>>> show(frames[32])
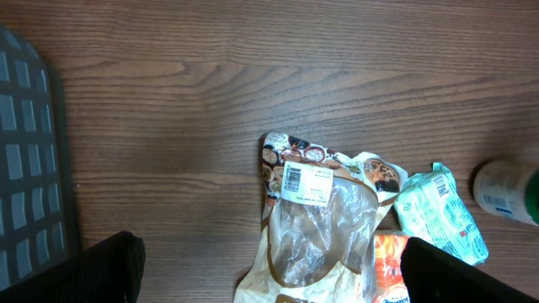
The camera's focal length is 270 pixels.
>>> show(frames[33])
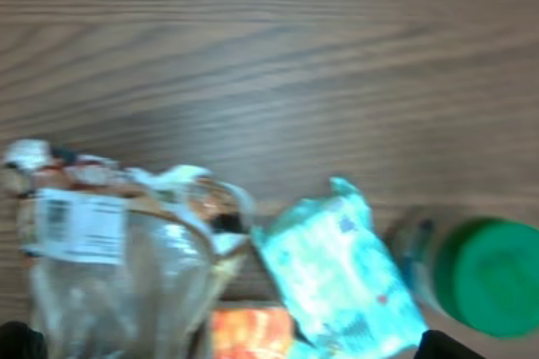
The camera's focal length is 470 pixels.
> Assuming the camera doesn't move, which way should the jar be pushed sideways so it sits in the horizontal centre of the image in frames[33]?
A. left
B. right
A
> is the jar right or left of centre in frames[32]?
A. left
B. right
B
